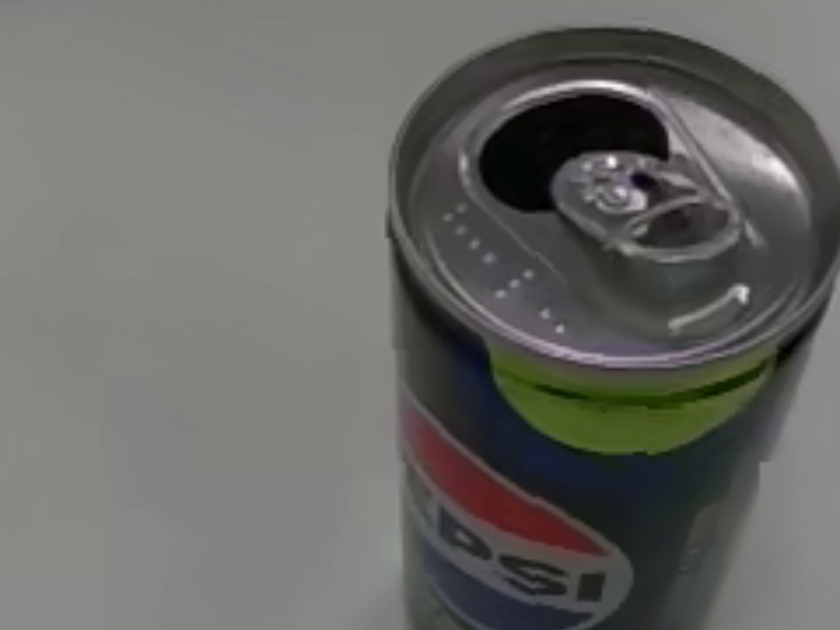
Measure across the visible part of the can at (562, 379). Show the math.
Actual size ≈ 4.8 cm
Edges: (397, 379), (796, 379)
Size in pixels = 796 - 397 = 399 px
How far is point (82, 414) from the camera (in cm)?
26.0
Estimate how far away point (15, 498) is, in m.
0.249
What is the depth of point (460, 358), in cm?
15.3
